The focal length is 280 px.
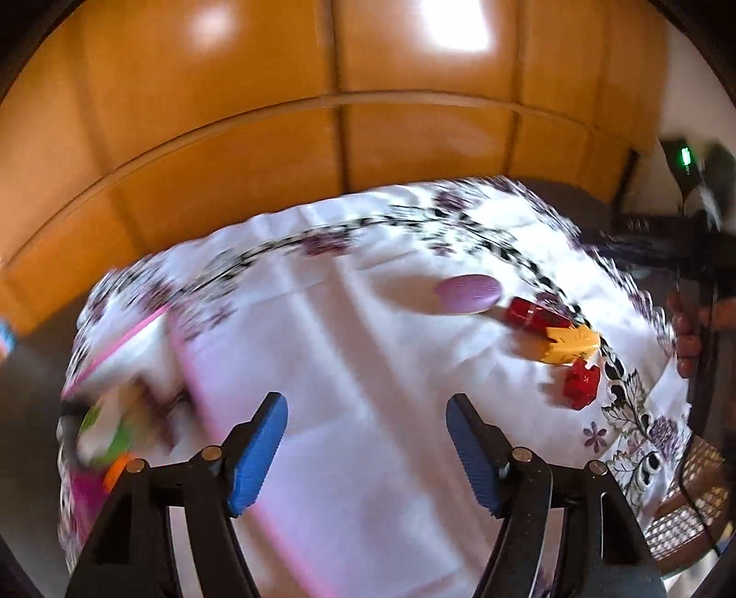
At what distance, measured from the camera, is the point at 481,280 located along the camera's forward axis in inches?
10.23

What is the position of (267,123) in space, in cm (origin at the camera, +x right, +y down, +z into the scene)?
(-14.7, -29.3, 32.6)

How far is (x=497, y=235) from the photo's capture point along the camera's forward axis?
0.348 meters

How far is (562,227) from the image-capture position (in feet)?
1.219

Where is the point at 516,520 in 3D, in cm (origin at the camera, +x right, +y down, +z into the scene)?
(3.5, 4.6, 4.6)

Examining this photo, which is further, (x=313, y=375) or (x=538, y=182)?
(x=538, y=182)

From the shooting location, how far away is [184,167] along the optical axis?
31.8 cm

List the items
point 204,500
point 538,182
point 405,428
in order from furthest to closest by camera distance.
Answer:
point 538,182
point 405,428
point 204,500

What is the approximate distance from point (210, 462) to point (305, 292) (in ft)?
0.752

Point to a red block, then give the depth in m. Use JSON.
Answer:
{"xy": [528, 313], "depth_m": 0.238}

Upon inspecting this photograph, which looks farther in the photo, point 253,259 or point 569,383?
point 253,259

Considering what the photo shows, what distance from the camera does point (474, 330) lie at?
0.827ft

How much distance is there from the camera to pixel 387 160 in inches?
17.51

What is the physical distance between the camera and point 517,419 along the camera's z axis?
19.3 cm

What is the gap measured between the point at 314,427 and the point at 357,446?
3.5 cm

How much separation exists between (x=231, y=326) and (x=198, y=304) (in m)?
0.065

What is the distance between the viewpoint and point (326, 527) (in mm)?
149

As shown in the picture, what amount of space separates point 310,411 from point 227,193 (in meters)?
0.375
